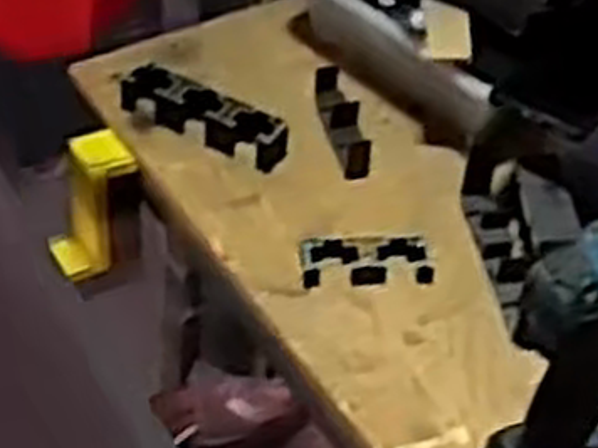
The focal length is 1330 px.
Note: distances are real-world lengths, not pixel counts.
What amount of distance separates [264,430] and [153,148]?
50.0 cm

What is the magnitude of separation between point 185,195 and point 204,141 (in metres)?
0.06

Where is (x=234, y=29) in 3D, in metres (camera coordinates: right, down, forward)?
(-0.054, -0.162, 1.115)

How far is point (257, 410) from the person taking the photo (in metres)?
1.42

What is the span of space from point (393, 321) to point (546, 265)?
263 mm

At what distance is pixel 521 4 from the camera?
1.08 m

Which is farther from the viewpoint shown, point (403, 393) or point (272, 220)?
point (272, 220)

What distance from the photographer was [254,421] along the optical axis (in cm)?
142.1

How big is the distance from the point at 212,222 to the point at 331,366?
0.16 meters

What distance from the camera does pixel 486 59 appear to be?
3.264 feet

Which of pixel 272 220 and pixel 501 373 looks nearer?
pixel 501 373

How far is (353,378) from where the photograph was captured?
85.3 cm

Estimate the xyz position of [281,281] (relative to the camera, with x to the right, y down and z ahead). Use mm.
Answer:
(-12, 39, 914)

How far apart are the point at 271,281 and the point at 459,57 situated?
0.23 meters

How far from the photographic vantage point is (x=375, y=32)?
103.9 centimetres

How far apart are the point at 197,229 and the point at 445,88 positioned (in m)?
0.22

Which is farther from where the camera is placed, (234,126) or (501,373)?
(234,126)

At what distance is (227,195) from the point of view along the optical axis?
38.79 inches

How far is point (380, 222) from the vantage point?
37.88 inches

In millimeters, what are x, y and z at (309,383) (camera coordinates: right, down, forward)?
(7, 102, 849)

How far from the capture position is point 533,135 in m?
0.97
